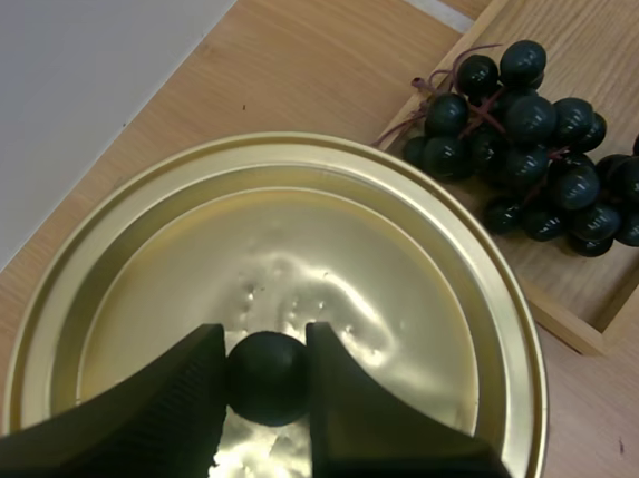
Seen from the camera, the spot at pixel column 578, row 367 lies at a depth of 23.4 cm.
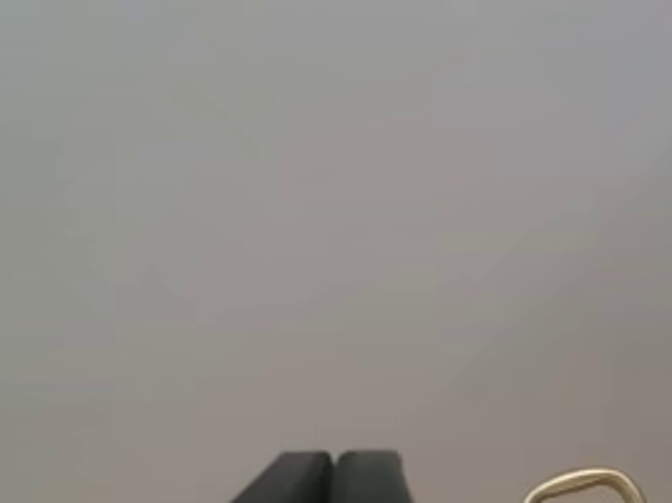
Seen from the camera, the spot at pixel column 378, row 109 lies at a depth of 46.3 cm.
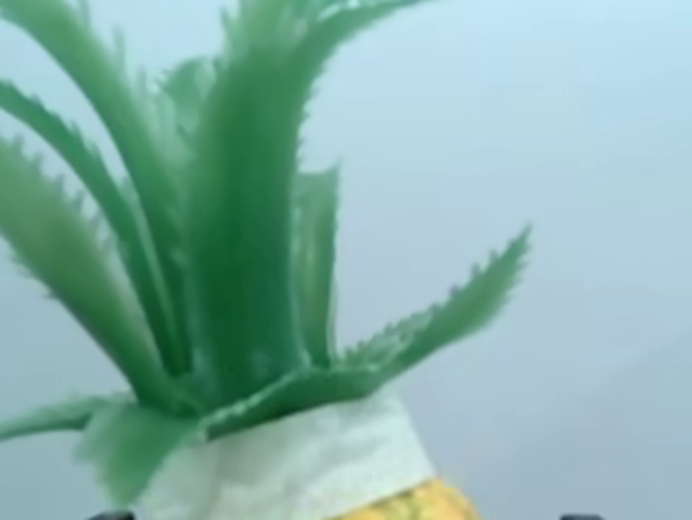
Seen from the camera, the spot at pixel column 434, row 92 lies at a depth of 30.9 cm.
